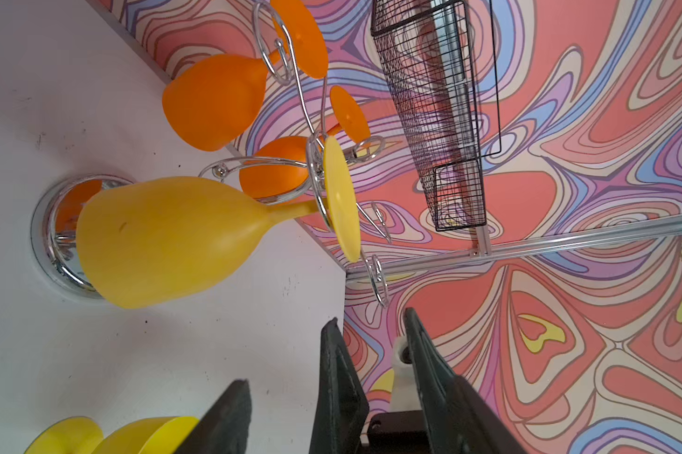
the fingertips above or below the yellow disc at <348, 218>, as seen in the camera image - below
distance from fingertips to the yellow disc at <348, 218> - 11.2 cm
